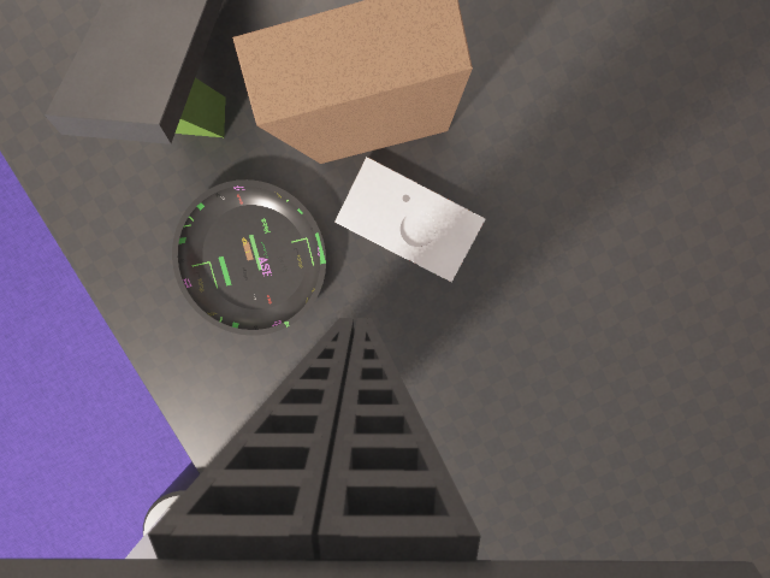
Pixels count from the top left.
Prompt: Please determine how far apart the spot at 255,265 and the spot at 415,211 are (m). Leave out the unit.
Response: 0.149

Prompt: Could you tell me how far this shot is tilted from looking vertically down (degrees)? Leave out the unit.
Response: 9

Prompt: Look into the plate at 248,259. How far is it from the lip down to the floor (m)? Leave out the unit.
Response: 0.015

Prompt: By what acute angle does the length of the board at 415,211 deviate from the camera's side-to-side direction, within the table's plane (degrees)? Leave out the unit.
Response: 27

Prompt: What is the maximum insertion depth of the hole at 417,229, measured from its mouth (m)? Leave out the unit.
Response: 0.003

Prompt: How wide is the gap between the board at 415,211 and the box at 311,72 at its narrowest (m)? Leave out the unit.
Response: 0.005

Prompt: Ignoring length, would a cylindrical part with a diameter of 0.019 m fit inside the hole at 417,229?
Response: yes

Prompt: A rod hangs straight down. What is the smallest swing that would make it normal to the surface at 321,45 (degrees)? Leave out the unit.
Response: 0

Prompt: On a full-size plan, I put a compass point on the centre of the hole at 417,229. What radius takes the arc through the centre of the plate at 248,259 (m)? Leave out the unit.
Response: 0.147

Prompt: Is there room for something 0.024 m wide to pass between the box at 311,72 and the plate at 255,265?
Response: yes

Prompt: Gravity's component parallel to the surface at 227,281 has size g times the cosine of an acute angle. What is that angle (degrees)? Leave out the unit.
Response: 90

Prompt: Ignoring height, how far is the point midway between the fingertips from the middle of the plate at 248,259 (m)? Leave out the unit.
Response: 0.125

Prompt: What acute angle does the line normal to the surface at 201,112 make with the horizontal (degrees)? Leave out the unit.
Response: 0

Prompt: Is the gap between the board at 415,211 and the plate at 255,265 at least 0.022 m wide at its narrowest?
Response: no

